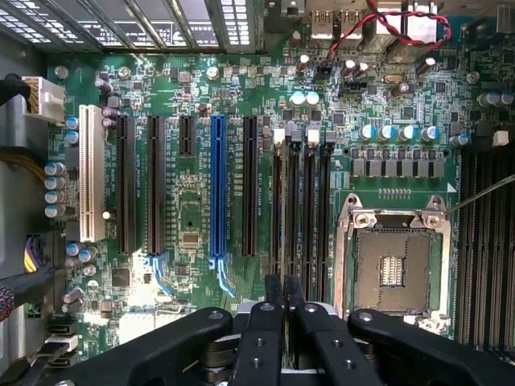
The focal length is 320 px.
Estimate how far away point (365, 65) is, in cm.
19.6
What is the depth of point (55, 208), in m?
0.20
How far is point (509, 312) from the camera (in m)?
0.21
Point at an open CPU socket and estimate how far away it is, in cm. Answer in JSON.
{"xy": [393, 265], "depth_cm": 21.1}
